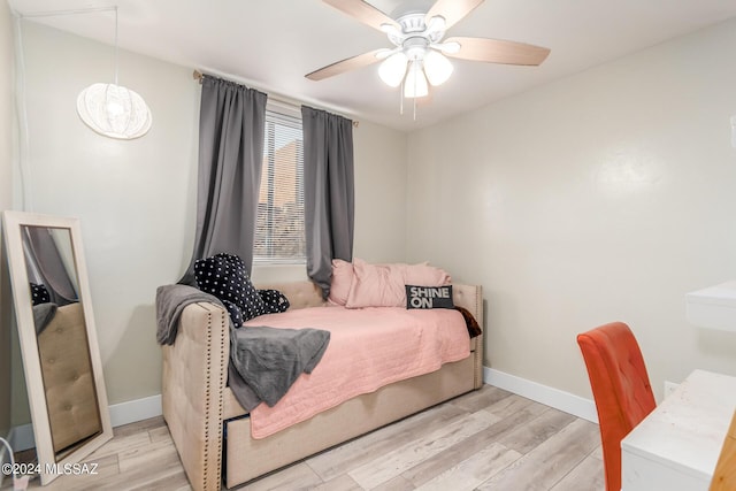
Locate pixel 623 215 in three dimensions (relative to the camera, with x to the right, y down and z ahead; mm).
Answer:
(1668, -195, 2309)

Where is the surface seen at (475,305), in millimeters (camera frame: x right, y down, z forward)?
(882, 491, 2904)

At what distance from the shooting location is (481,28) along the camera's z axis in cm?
199

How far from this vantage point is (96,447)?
1.97 metres

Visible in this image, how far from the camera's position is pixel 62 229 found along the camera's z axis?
2.01 metres

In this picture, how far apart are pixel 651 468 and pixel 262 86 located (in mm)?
3049

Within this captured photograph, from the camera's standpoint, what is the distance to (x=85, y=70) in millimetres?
2182

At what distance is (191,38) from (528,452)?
3.16m

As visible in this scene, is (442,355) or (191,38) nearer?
(191,38)

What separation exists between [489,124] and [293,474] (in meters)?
2.96

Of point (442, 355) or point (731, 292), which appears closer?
point (731, 292)

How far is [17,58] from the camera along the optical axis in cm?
199

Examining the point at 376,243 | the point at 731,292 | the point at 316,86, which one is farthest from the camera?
the point at 376,243

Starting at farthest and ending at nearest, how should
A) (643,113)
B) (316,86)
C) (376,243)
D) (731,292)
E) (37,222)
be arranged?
(376,243) > (316,86) > (643,113) > (37,222) > (731,292)

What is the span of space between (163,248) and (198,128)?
911 mm

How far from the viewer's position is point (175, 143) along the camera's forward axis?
2.50 meters

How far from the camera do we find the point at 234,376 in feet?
5.49

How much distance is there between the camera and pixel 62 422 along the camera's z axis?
183 cm

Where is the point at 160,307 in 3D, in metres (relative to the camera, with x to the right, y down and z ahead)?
(-1.26, 0.38, 2.15)

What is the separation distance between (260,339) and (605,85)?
273 centimetres

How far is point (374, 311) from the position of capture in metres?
2.79

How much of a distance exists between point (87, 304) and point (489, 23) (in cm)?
279

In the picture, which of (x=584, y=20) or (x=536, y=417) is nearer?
(x=584, y=20)
